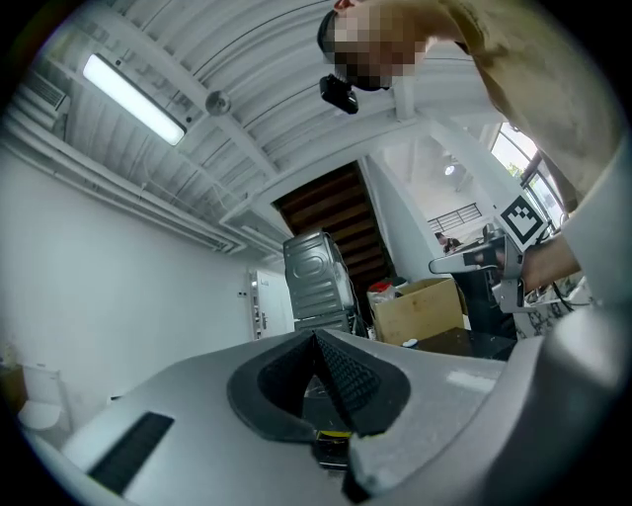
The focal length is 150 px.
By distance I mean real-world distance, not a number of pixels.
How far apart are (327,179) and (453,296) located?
1.847 metres

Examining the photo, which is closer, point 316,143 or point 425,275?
point 425,275

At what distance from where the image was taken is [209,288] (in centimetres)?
196.3

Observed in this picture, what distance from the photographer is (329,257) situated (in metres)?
1.368

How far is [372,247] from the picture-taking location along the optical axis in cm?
246.0

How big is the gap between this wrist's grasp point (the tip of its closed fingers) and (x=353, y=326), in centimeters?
121.2

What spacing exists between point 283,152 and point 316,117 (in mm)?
539

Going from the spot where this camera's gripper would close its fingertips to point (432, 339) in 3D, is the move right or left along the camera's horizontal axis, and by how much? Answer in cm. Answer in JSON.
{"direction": "right", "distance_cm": 62.4}

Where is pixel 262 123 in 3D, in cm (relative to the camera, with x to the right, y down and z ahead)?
(-56.1, -131.3, 115.9)

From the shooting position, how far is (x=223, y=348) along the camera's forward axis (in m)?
1.791

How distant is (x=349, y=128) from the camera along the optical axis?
140.8 cm

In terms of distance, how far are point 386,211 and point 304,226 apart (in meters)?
1.223

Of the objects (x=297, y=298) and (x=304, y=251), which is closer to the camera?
(x=297, y=298)

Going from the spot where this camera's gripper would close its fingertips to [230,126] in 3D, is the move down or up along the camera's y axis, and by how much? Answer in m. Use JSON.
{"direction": "up", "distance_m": 1.197}

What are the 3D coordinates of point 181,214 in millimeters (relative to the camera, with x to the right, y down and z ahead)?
(-1683, -479, 1423)

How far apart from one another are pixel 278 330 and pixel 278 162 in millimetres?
3017

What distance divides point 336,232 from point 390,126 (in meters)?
1.598

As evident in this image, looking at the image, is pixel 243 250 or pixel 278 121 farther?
pixel 243 250

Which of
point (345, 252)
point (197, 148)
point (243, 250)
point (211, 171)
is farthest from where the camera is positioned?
point (243, 250)

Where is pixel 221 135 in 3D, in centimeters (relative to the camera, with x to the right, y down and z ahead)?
(-98.0, -120.1, 112.2)

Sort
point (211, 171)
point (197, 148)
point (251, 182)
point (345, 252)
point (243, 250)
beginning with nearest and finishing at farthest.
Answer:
point (197, 148) → point (211, 171) → point (251, 182) → point (345, 252) → point (243, 250)

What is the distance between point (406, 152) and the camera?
1.837 metres

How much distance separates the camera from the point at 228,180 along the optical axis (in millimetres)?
1621

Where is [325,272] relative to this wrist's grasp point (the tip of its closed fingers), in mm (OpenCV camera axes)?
(58, 114, 1227)

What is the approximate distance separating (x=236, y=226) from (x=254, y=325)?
69.73 inches

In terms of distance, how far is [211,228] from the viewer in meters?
1.811

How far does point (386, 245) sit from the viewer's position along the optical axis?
101.40 inches
